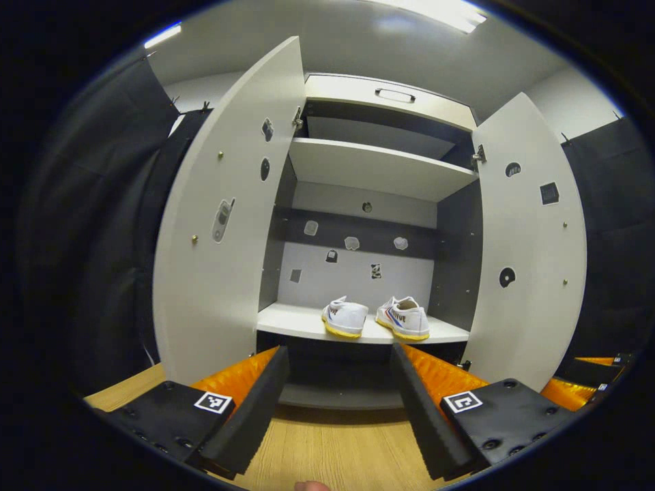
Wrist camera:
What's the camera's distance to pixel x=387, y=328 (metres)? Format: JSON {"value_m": 0.435}
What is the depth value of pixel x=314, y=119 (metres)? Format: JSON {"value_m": 0.541}
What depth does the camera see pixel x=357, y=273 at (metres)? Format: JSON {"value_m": 0.630}
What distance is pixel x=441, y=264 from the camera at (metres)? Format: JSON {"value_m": 0.561}
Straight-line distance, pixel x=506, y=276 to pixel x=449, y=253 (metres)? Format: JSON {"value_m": 0.242}
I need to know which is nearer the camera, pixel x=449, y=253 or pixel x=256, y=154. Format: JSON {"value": "pixel x=256, y=154"}
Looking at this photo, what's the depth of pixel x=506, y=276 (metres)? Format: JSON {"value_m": 0.290}
